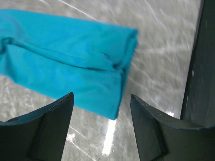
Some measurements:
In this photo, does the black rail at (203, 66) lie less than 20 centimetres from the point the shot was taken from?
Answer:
no
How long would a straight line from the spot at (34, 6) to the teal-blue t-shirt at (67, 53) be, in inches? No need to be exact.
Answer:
Looks like 8 inches.
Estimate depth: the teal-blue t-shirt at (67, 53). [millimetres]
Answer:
337 millimetres.
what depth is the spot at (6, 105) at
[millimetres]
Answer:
Maybe 381 millimetres.
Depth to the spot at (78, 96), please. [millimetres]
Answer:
The camera is 316 millimetres from the spot at (78, 96).
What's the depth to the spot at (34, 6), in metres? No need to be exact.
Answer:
Roughly 0.39 metres from the viewpoint.
